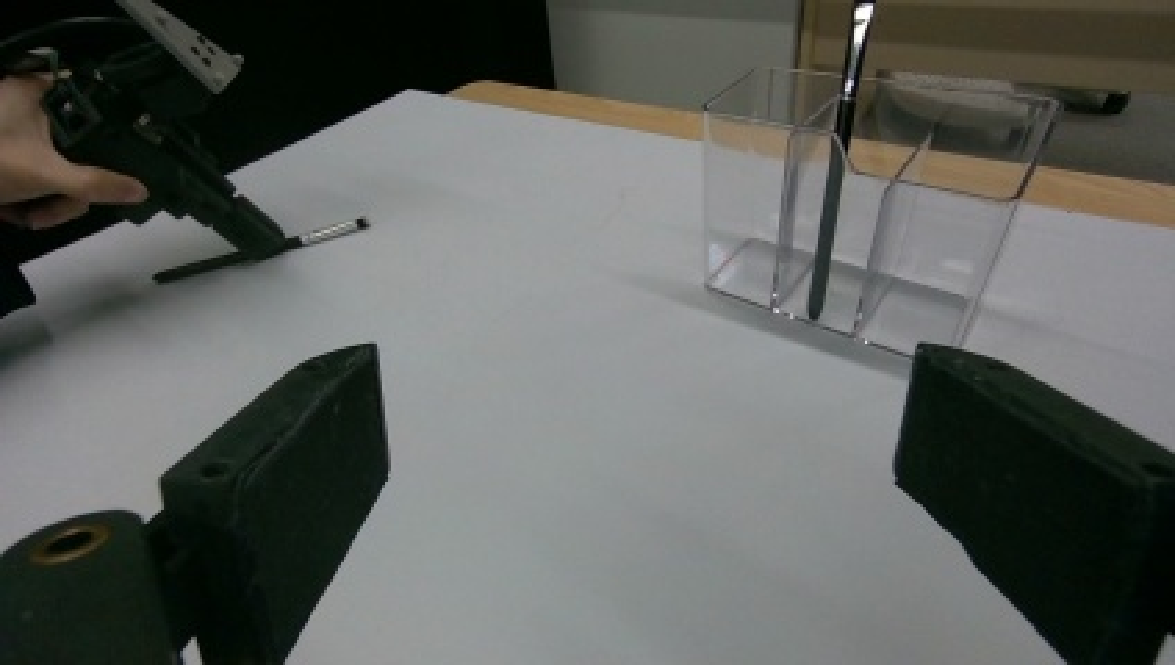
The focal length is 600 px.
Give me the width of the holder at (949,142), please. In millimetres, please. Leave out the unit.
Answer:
125
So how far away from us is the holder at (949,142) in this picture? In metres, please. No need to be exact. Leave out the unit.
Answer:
0.27
